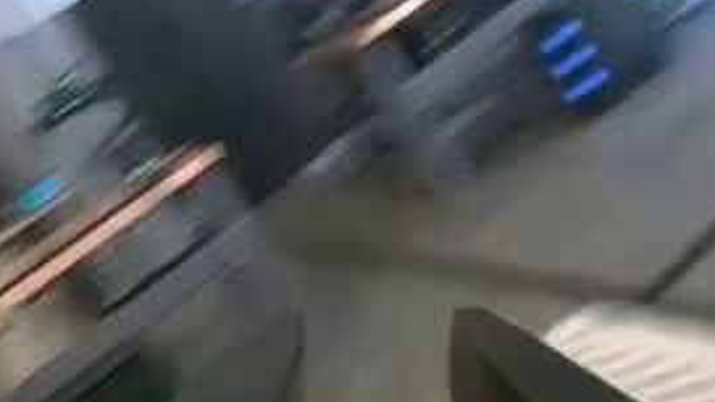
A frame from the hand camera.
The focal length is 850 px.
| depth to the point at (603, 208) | 2.97 m. |
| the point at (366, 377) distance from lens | 2.84 m. |
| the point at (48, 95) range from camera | 3.51 m. |
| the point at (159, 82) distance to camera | 3.61 m. |
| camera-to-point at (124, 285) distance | 3.25 m. |
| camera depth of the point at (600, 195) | 3.07 m. |
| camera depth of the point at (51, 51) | 3.51 m. |
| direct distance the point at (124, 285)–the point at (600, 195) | 1.80 m. |
